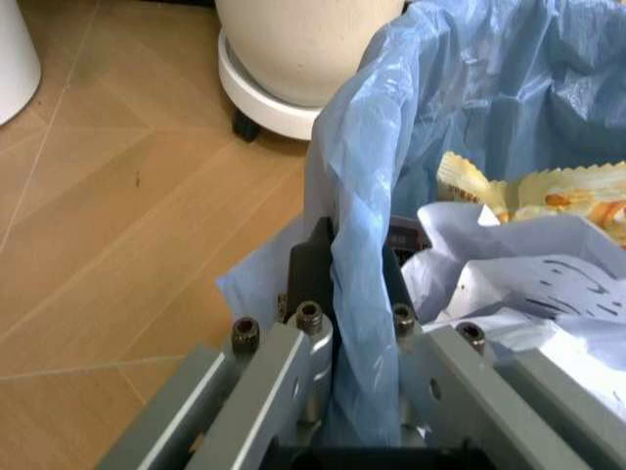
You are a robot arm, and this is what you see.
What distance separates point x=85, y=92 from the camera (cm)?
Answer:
Maybe 71.3 cm.
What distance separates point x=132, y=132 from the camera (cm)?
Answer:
Maybe 67.6 cm.
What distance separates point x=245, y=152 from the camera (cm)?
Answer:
Maybe 70.0 cm.
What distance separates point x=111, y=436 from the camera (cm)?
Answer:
Maybe 41.6 cm.
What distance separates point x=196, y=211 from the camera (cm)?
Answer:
Maybe 60.6 cm.
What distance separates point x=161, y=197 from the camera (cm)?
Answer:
Maybe 60.9 cm.
